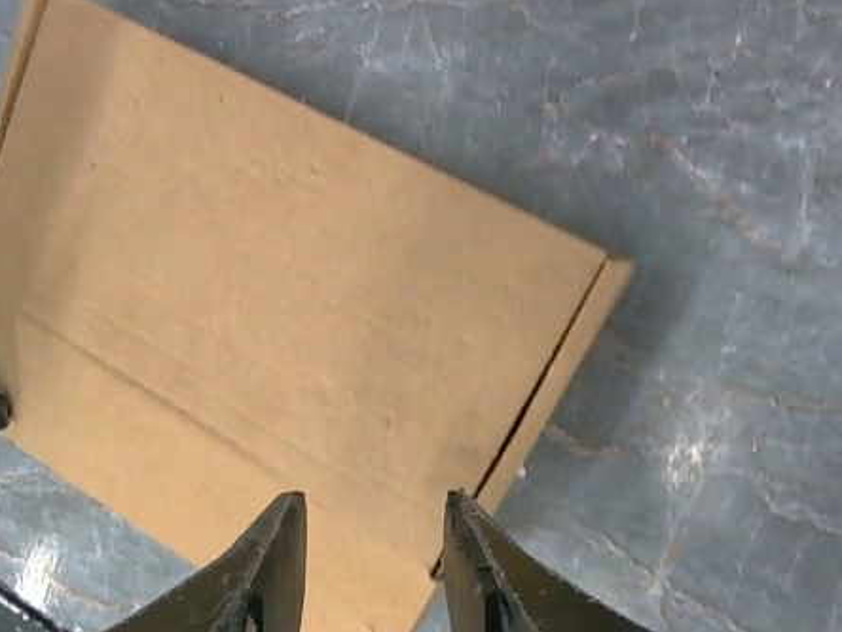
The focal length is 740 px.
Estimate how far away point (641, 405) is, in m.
0.22
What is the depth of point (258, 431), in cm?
20.9
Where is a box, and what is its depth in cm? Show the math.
Position in the image: (228, 302)
Endpoints: (133, 521), (333, 120)
Apparent size = sqrt((333 - 133)**2 + (521 - 120)**2) = 448 px
Actual size ~ 13.4 cm
Distance from the camera = focal length * actual size / apparent size = 740 * 13.4 / 448 = 22.1 cm
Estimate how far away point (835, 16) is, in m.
0.19
